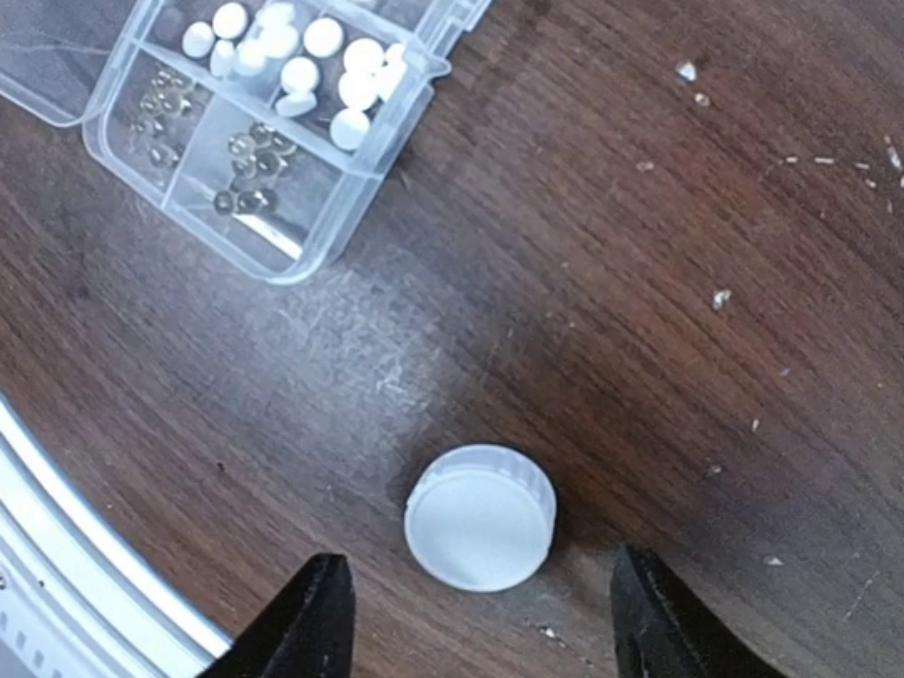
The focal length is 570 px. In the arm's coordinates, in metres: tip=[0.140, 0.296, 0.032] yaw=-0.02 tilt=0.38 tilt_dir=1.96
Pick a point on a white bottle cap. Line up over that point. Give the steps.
White bottle cap: pixel (482, 511)
Spot straight below the gripper: (490, 552)
Offset right in the image ≈ -0.001 m
Offset up in the image ≈ 0.009 m
Image right, in the arm's axes = (cos(yaw), sin(yaw)) = (cos(-0.02), sin(-0.02)) = (1.000, -0.020)
Image up, in the arm's axes = (-sin(yaw), cos(yaw)) = (0.020, 1.000)
Move = offset right * image right + offset up * image up = -0.001 * (1.000, -0.020) + 0.009 * (0.020, 1.000) = (-0.001, 0.009) m
Target = tip + move = (0.140, 0.296) + (-0.001, 0.009) = (0.139, 0.305) m
Distance to move = sqrt((-0.001)^2 + 0.009^2) = 0.009 m
Lined up before moving (within 0.02 m)? 0.009 < 0.02, so yes
